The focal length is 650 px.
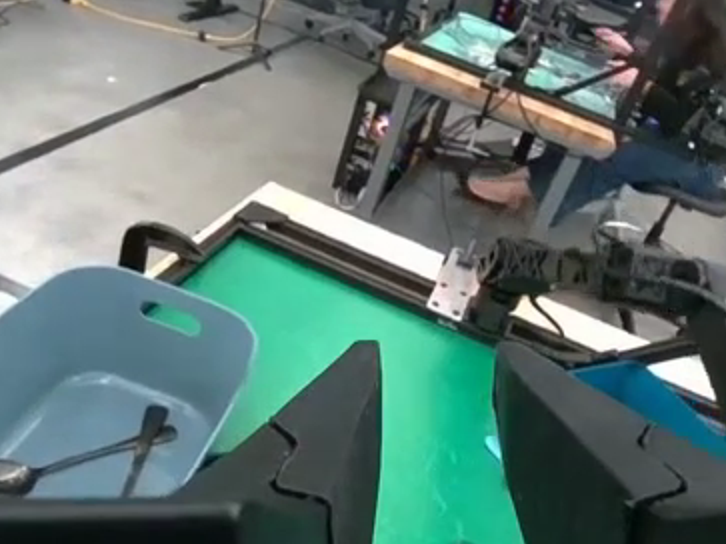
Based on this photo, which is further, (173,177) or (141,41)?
(141,41)

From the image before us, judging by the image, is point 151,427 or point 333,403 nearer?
point 333,403

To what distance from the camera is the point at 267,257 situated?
0.876 m

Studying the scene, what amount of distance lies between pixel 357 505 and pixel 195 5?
16.484 feet

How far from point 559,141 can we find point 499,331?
129.1cm

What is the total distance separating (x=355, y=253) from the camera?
933 mm

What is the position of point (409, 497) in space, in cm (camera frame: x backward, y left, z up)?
(-61.5, -4.4, -21.2)

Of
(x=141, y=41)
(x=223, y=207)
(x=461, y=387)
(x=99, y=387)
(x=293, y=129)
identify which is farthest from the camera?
(x=141, y=41)

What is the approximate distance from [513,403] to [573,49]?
275.8 cm

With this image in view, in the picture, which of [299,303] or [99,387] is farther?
[299,303]

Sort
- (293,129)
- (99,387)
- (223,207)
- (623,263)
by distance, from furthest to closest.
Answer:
(293,129), (223,207), (99,387), (623,263)

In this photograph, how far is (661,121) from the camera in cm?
200.5

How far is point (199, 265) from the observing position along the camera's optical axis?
0.803m

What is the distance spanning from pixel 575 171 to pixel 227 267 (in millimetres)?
1492

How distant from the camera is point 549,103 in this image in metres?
2.046

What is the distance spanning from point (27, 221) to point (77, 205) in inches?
7.32

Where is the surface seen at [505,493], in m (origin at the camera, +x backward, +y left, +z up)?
(-0.650, -0.143, -0.222)

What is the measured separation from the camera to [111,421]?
58.4 centimetres

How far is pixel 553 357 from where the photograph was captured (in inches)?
33.19

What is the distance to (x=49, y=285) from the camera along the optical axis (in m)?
0.542

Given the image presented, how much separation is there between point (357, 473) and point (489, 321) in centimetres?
79.7

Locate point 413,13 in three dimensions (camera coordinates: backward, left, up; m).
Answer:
(-4.451, -0.349, 1.801)

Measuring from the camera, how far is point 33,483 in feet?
1.682
